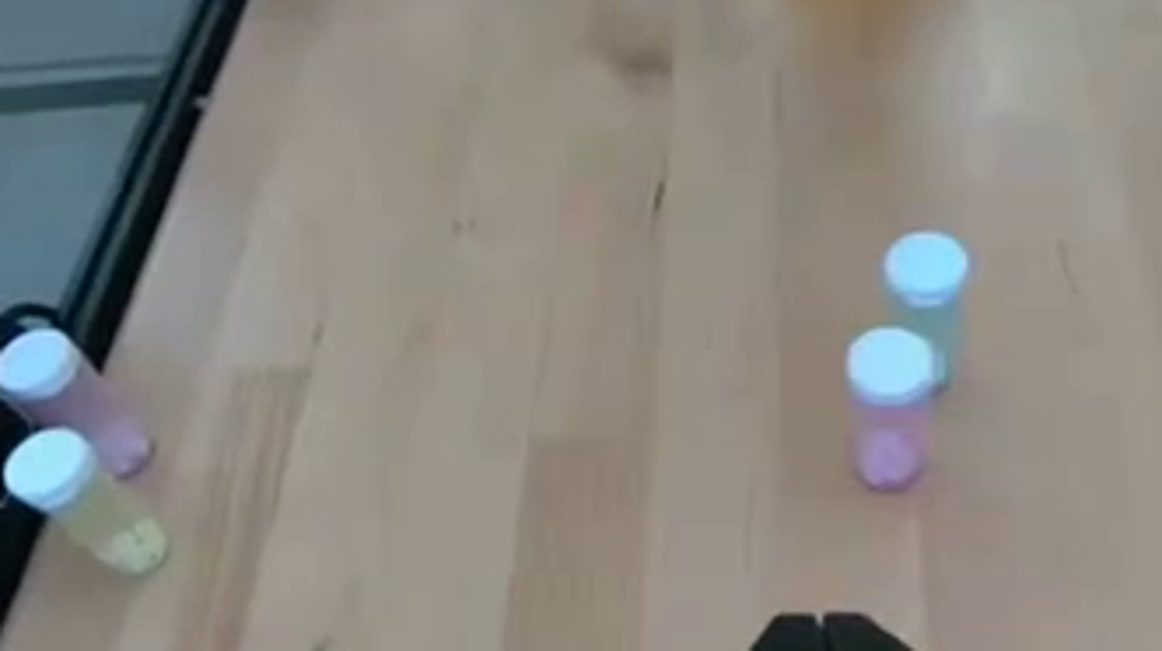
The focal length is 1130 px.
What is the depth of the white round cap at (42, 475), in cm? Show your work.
True size ≈ 2.6 cm
Edge pixels: (20, 498), (80, 439)
Size in pixels = sqrt((80 - 20)^2 + (498 - 439)^2) = 84 px
Distance = focal length * true size / size in pixels = 1130 * 2.6 / 84 = 35.0 cm
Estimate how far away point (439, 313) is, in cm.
46.7
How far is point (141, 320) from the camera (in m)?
0.485
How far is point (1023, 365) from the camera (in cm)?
42.0
